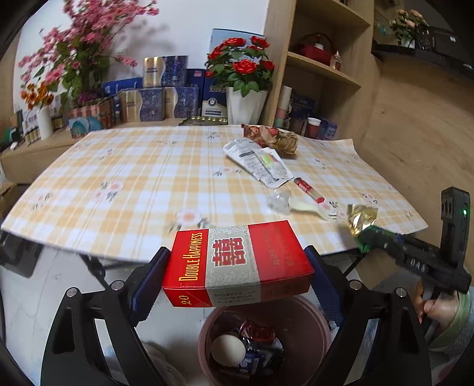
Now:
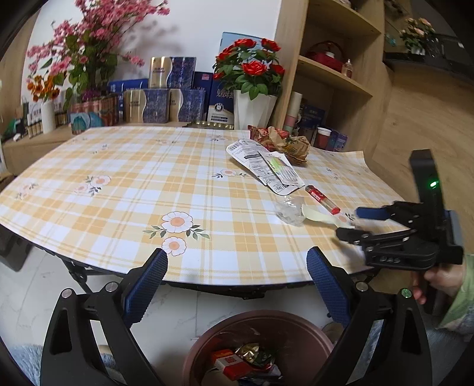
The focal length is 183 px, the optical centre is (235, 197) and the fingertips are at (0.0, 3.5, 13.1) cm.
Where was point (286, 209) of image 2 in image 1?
[275, 201]
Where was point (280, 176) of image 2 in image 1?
[271, 171]
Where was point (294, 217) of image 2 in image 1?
[282, 208]
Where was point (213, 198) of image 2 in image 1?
[215, 194]
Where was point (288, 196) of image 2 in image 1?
[278, 189]
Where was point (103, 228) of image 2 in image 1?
[128, 228]
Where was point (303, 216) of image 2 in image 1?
[289, 207]
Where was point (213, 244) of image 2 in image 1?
[219, 233]
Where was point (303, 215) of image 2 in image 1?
[290, 206]
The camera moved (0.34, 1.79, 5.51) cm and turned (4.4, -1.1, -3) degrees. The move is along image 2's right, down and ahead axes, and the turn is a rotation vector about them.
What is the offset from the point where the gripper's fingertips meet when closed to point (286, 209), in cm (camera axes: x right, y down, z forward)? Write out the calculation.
Same point in image 1: (275, 201)
Lens distortion: small
Without the rotation = (275, 201) rotated by (-4.4, 1.1, 3) degrees = (278, 217)
Parallax in x = 278 - 286 = -8 px, too small to triangulate
Depth ≈ 25.4 cm
Right of the camera = (x - centre x) * depth / focal length = (286 - 235) * 25.4 / 183 = 7.1 cm
Down from the camera = (y - centre y) * depth / focal length = (209 - 197) * 25.4 / 183 = 1.7 cm
Offset = (right, down, depth) - fingertips = (7.1, 1.7, 25.4) - (0.0, 3.5, 13.1) = (7.1, -1.8, 12.3) cm
Between the fingers? no
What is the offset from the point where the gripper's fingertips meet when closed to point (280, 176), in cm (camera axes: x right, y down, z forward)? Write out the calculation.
Same point in image 1: (271, 171)
Lens distortion: small
Without the rotation = (271, 171) rotated by (-4.4, 1.1, 3) degrees = (275, 187)
Parallax in y = 187 - 176 = 11 px
Pixels from centre = 187 - 197 = -10 px
Depth = (focal length * move down - pixels from centre * move ahead) / parallax = (183 * 1.79 - (-10) * 5.51) / 11 = (327.57 - (-55.1)) / 11 = 382.67 / 11 = 34.8 cm
Right of the camera ≈ 8.7 cm
Down from the camera ≈ -4.1 cm
Offset = (right, down, depth) - fingertips = (8.7, -4.1, 34.8) - (0.0, 3.5, 13.1) = (8.7, -7.6, 21.7) cm
Between the fingers? no
